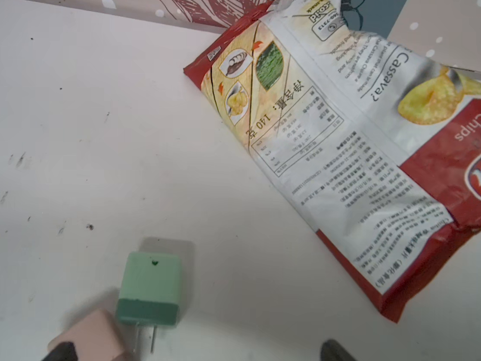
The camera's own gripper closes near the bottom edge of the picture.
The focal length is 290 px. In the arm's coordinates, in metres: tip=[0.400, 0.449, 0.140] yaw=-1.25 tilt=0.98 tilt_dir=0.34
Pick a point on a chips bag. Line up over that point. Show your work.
Chips bag: at (394, 147)
Going straight down, the gripper lands at: (203, 358)
Error right in the image ≈ 0.147 m
Error up in the image ≈ 0.129 m
Image right, in the arm's axes = (cos(yaw), sin(yaw)) = (cos(-1.25), sin(-1.25)) = (0.315, -0.949)
Image up, in the arm's axes = (-sin(yaw), cos(yaw)) = (0.949, 0.315)
Move = error right × image right + error up × image up = 0.147 × (0.315, -0.949) + 0.129 × (0.949, 0.315) = (0.169, -0.099) m
Goal = tip + move = (0.400, 0.449) + (0.169, -0.099) = (0.569, 0.350) m
Length of the move = √(0.169² + (-0.099)²) = 0.196 m
Lined up to begin with (within 0.02 m)? 0.196 ≥ 0.02, so no
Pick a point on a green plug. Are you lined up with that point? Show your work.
Green plug: at (150, 287)
Going straight down, the gripper lands at: (203, 358)
Error right in the image ≈ -0.035 m
Error up in the image ≈ 0.040 m
Image right, in the arm's axes = (cos(yaw), sin(yaw)) = (cos(-1.25), sin(-1.25)) = (0.315, -0.949)
Image up, in the arm's axes = (-sin(yaw), cos(yaw)) = (0.949, 0.315)
Move = error right × image right + error up × image up = -0.035 × (0.315, -0.949) + 0.040 × (0.949, 0.315) = (0.027, 0.046) m
Goal = tip + move = (0.400, 0.449) + (0.027, 0.046) = (0.427, 0.495) m
Length of the move = √(0.027² + 0.046²) = 0.053 m
Lined up (within 0.02 m)? 0.053 ≥ 0.02, so no
